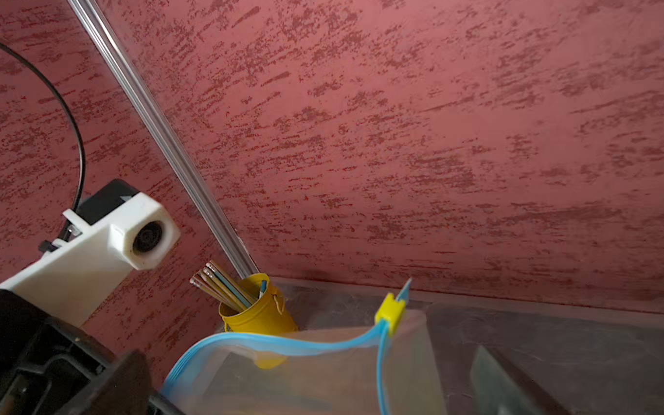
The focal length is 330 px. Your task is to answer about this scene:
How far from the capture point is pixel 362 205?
0.534m

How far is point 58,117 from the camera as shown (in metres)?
0.550

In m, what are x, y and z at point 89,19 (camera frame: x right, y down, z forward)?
(-0.467, -0.337, 0.575)

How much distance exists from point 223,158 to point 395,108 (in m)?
0.389

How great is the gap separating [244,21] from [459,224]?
397mm

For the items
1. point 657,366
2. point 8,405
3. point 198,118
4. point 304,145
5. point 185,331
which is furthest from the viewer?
point 185,331

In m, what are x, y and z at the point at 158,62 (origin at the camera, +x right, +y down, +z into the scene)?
(-0.328, -0.257, 0.580)

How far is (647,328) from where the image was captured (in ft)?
1.260

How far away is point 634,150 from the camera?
0.320 meters

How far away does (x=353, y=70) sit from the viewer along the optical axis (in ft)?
1.323

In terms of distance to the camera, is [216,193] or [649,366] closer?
[649,366]

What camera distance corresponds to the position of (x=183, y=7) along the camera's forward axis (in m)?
0.476

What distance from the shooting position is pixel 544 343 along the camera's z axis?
41.5 cm

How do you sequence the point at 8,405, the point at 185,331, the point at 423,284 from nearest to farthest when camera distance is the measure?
the point at 8,405, the point at 423,284, the point at 185,331

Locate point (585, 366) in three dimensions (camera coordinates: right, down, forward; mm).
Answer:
(267, 155, 379)

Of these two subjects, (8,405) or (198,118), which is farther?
(198,118)

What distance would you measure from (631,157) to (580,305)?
20.3cm

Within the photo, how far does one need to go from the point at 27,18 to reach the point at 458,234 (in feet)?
2.593

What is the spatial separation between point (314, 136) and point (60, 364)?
0.409m

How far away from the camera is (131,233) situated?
17.0 centimetres

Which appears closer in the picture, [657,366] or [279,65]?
[657,366]

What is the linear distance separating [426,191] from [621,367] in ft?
0.838

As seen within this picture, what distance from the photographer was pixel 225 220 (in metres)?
0.783
